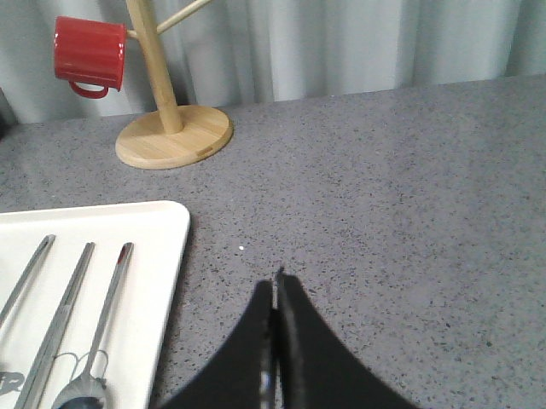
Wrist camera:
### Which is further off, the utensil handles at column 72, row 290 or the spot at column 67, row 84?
The spot at column 67, row 84

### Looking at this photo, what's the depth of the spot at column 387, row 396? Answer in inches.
Roughly 2.5 inches

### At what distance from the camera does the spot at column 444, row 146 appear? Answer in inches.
Roughly 18.8 inches

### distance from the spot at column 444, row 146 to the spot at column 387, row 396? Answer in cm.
Roughly 46.1 centimetres

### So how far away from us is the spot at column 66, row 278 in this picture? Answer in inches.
Roughly 14.5 inches

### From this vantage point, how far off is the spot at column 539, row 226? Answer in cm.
Roughly 36.8 centimetres

